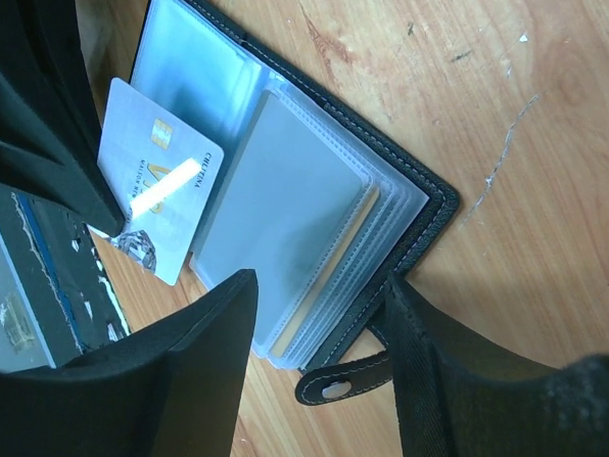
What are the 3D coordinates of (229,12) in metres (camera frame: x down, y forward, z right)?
(-0.085, 0.173, -0.029)

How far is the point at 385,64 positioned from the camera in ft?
0.46

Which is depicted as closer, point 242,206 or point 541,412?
point 541,412

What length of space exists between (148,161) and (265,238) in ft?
0.21

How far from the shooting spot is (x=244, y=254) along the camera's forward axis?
175 mm

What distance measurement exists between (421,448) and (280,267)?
0.09 meters

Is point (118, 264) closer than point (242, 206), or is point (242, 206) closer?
point (242, 206)

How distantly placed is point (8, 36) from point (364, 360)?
17.5 centimetres

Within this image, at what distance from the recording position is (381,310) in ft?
0.50

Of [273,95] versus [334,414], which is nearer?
[273,95]

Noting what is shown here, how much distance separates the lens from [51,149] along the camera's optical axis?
0.20m

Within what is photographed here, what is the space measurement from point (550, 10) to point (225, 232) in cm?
13.3

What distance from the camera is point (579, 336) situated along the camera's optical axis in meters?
0.12

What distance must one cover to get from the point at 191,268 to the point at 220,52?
9.4cm

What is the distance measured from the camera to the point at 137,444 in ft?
0.21

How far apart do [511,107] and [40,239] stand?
31.8 centimetres

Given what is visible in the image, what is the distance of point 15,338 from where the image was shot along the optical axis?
390 millimetres

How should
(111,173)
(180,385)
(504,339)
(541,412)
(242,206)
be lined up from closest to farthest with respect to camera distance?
(541,412)
(180,385)
(504,339)
(242,206)
(111,173)

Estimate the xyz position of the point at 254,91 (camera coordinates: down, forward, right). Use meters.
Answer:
(-0.051, 0.164, -0.018)

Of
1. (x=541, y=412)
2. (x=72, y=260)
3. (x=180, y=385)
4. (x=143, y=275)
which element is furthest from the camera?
(x=72, y=260)

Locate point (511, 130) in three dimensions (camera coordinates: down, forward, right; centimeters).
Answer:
(-2.8, 12.0, 5.9)

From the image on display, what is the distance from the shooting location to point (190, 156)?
0.18 meters

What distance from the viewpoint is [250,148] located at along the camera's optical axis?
0.534 feet
